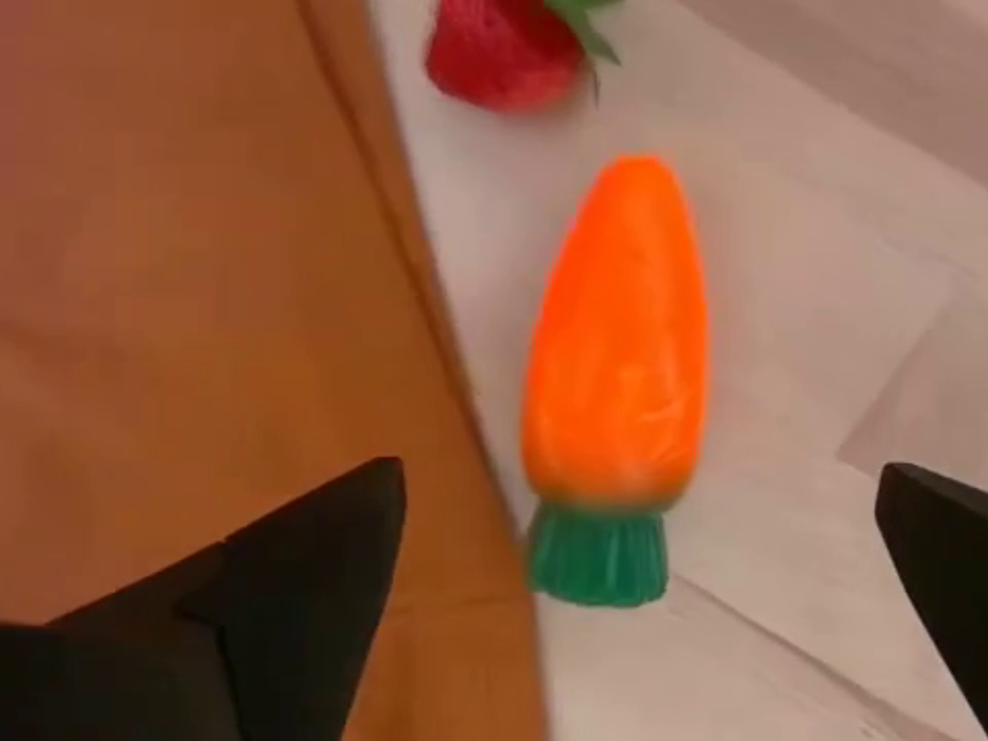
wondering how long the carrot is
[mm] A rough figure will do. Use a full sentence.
The actual length of the carrot is close to 89 millimeters.
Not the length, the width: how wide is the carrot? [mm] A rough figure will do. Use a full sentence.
The width of the carrot is 35 millimeters.
